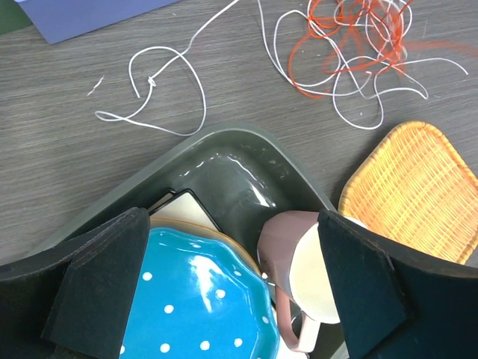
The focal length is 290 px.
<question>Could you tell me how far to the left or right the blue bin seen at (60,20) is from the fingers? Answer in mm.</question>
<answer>left by 148 mm</answer>
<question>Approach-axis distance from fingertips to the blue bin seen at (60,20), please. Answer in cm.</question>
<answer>about 18.3 cm</answer>
